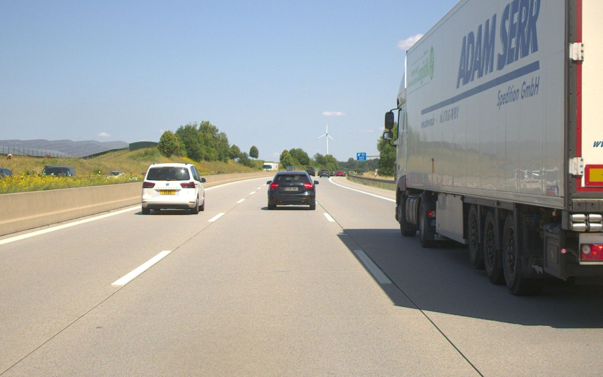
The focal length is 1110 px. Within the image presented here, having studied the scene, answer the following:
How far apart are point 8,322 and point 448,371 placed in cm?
471

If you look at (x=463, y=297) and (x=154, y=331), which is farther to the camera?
(x=463, y=297)

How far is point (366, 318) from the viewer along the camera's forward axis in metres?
11.3

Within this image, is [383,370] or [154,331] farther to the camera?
[154,331]

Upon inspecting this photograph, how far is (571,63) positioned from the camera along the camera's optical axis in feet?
34.2

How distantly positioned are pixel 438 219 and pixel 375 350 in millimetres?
11518

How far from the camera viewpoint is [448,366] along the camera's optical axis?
28.3ft

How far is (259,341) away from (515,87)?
16.5 ft

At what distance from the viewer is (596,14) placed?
9.49m

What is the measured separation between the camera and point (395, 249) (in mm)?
20826

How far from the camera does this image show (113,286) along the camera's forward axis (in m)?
14.2

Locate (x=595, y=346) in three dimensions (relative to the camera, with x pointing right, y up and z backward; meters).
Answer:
(2.54, -1.36, -9.65)

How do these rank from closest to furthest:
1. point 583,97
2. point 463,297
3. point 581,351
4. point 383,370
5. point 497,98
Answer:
1. point 383,370
2. point 581,351
3. point 583,97
4. point 463,297
5. point 497,98

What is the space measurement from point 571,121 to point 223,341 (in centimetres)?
381

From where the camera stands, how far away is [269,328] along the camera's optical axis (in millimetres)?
10479

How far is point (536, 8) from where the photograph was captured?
1191cm

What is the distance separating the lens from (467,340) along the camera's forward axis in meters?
9.91

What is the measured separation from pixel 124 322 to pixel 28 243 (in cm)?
1137

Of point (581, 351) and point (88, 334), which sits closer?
point (581, 351)

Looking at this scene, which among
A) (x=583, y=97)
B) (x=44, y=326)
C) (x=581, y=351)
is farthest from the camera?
(x=44, y=326)

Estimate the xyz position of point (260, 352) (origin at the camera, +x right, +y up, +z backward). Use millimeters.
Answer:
(-341, -1352, -9258)

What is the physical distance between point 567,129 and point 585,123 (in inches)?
30.3

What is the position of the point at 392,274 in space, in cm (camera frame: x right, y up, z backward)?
(130, -122, -1602)
